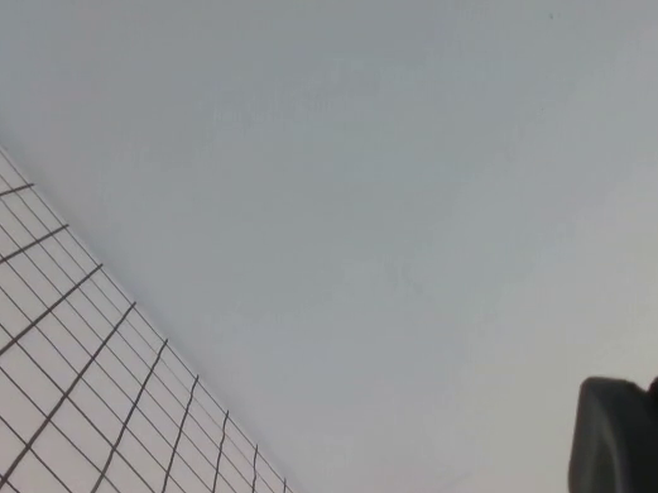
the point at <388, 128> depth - 691 mm
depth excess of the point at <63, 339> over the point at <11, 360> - 82 mm
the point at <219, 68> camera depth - 684 mm
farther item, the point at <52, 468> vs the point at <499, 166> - the point at <499, 166>
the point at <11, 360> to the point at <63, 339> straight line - 83 mm
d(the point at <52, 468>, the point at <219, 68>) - 379 mm
